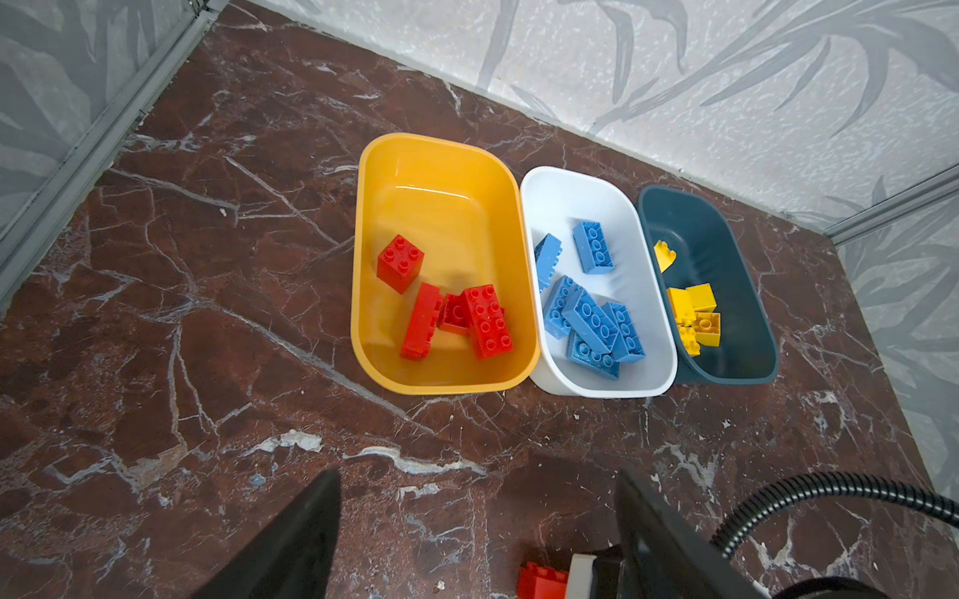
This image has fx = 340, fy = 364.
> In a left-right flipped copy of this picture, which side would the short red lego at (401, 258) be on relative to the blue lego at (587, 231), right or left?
right
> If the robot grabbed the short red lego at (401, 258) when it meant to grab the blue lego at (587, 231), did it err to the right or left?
left
